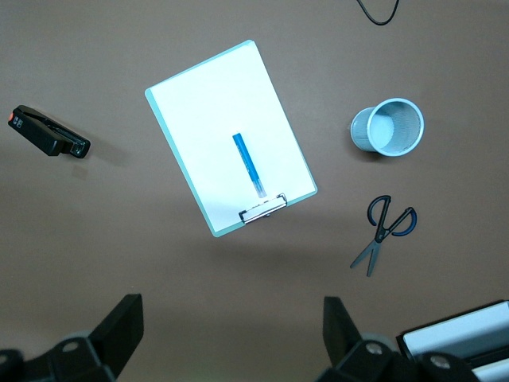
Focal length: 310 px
[request] How far away along the pointing direction is the blue marker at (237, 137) from the gripper fingertips? Answer in m. Digits only.
[reply] 0.421
[request] In the tool frame, what's the up-or-down component of the offset to the blue marker from the tool axis? Answer in m.
[reply] 0.113 up
